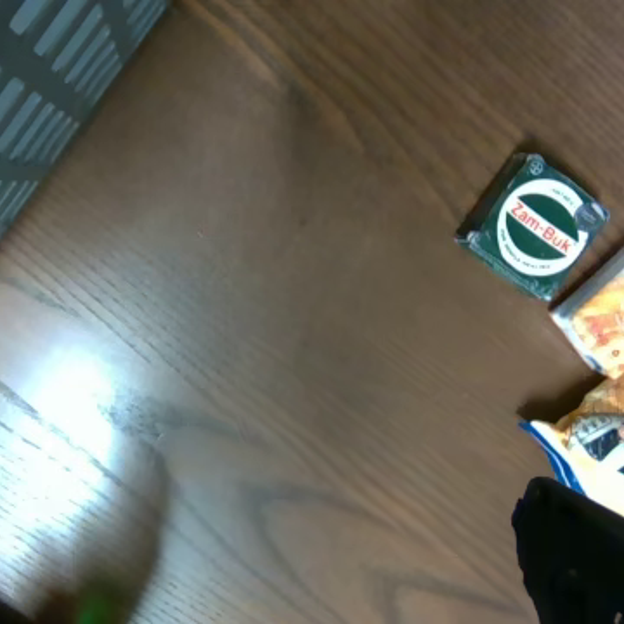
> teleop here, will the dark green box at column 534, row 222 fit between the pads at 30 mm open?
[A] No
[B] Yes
A
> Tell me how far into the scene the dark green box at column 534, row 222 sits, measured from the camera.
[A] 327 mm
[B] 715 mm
A
